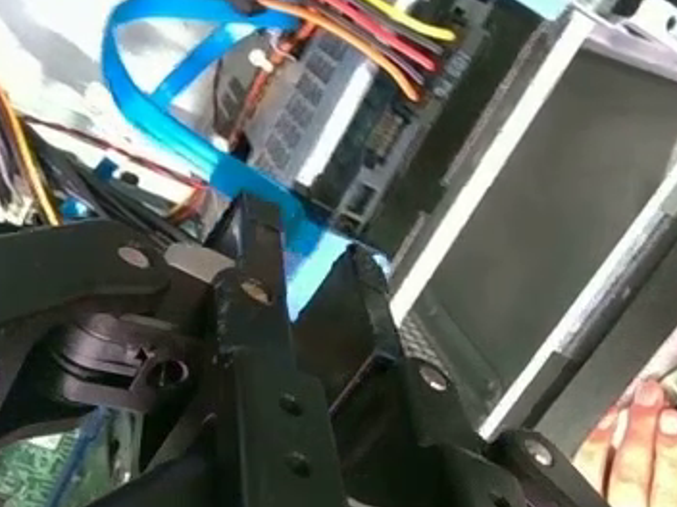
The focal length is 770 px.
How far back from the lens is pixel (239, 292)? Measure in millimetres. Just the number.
114
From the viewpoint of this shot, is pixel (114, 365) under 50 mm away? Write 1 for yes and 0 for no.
0
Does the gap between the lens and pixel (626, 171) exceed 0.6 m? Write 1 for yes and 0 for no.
0
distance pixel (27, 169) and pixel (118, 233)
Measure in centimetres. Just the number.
15.4
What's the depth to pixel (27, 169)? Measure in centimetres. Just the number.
24.8
